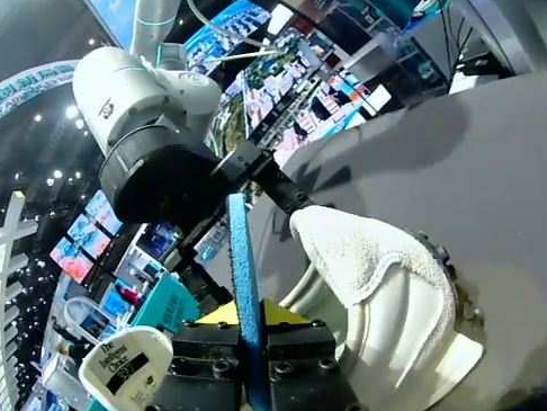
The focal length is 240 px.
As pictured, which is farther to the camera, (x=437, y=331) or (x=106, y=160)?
(x=106, y=160)

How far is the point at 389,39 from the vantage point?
5.141 feet

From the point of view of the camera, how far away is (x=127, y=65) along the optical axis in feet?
0.622

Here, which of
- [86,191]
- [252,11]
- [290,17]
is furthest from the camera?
[86,191]

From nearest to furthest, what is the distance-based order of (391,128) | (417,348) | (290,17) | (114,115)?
(417,348)
(114,115)
(391,128)
(290,17)

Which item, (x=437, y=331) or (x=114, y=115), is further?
(x=114, y=115)

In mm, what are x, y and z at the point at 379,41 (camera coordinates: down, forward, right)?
(-1542, 1675, 1008)

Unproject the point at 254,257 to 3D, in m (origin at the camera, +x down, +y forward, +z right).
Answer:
(0.115, 0.522, -0.041)

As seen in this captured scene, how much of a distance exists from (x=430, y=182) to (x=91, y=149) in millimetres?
6193

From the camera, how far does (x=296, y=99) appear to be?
240.6 centimetres

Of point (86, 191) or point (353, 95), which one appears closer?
point (353, 95)

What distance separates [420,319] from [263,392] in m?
0.067

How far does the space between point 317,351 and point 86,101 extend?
0.962 ft

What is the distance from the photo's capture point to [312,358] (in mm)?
69

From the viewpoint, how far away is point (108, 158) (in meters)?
0.120

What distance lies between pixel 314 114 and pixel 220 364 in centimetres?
262.5

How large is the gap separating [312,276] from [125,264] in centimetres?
591.5

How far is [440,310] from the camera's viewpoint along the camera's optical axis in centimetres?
7.2

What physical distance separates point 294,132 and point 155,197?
2.463 metres

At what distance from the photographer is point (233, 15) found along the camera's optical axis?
1959mm

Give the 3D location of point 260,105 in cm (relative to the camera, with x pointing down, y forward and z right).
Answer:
(-109.1, 243.6, -13.4)

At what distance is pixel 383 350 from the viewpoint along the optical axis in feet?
0.233

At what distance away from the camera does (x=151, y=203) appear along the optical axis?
139 mm
